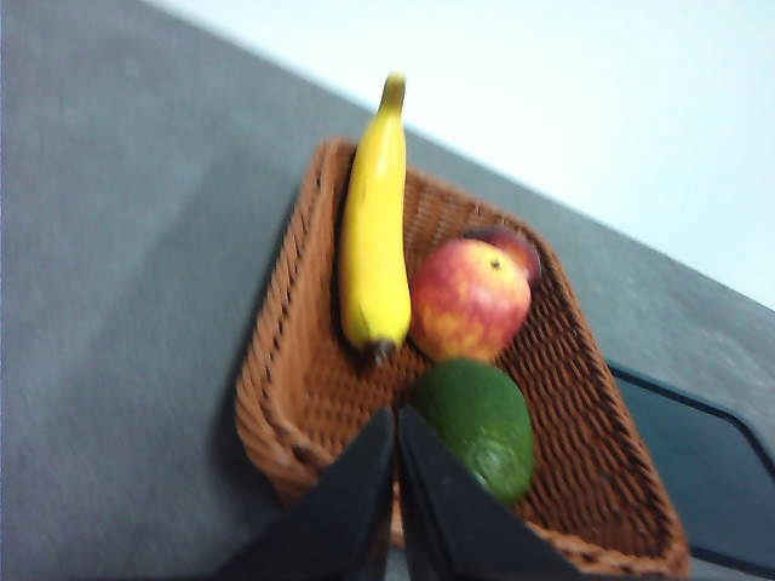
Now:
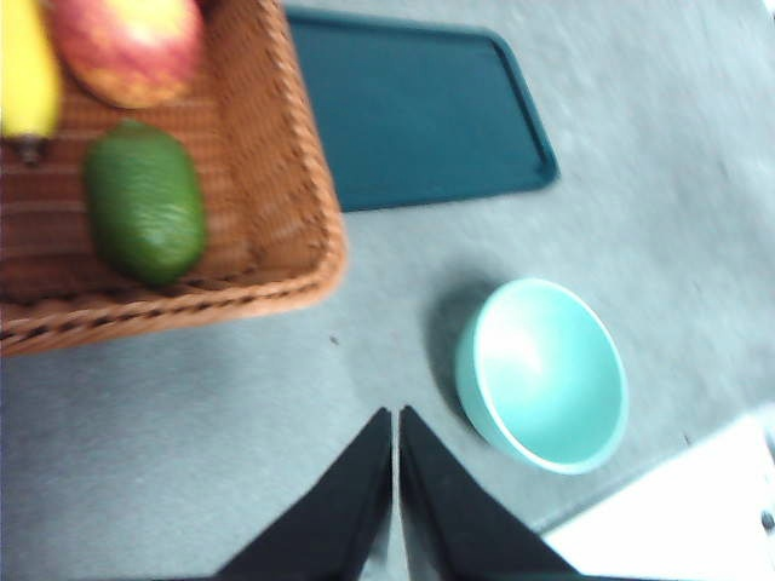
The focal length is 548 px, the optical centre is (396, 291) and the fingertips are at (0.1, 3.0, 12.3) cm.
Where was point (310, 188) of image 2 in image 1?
[639, 469]
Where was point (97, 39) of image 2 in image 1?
[457, 287]
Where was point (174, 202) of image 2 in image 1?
[513, 437]
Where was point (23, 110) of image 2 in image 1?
[388, 317]
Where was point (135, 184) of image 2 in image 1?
[483, 398]
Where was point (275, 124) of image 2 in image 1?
[583, 403]
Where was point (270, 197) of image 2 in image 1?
[572, 475]
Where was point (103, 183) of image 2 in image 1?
[451, 390]
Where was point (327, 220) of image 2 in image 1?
[667, 508]
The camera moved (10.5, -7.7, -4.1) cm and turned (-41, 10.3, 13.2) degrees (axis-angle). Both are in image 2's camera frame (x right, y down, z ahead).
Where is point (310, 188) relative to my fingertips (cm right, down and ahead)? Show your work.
Same point in image 1: (639, 469)
Lens distortion: small
Without the rotation = (639, 469) rotated by (41, -10.3, -13.2) degrees = (524, 11)
Shift in x = 524 - 310 = 214 px
Pixels from centre = 524 - 396 = 128 px
Depth = (focal length * move right - pixels from centre * move ahead) / shift = (548 * 10.5 - 128 * (-4.1)) / 214 = (5754 - (-524.8)) / 214 = 6278.8 / 214 = 29.3 cm
Right of the camera = (x - centre x) * depth / focal length = (310 - 396) * 29.3 / 548 = -4.6 cm
Down from the camera = (y - centre y) * depth / focal length = (188 - 291) * 29.3 / 548 = -5.5 cm
Offset = (right, down, depth) - fingertips = (-4.6, -5.5, 29.3) - (0.1, 3.0, 12.3) = (-4.7, -8.5, 17.0) cm
Between the fingers? no
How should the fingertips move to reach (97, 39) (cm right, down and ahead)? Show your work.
Same point in image 1: (457, 287)
Lens distortion: small
Without the rotation = (457, 287) rotated by (41, -10.3, -13.2) degrees = (297, -196)
Shift in y = -196 - 39 = -235 px
Pixels from centre = -196 - 291 = -487 px
Depth = (focal length * move down - pixels from centre * move ahead) / shift = (548 * (-7.7) - (-487) * (-4.1)) / (-235) = (-4219.6 - 1996.7) / (-235) = -6216.3 / (-235) = 26.5 cm
Right of the camera = (x - centre x) * depth / focal length = (97 - 396) * 26.5 / 548 = -14.5 cm
Down from the camera = (y - centre y) * depth / focal length = (39 - 291) * 26.5 / 548 = -12.2 cm
Offset = (right, down, depth) - fingertips = (-14.5, -12.2, 26.5) - (0.1, 3.0, 12.3) = (-14.6, -15.2, 14.2) cm
Between the fingers? no
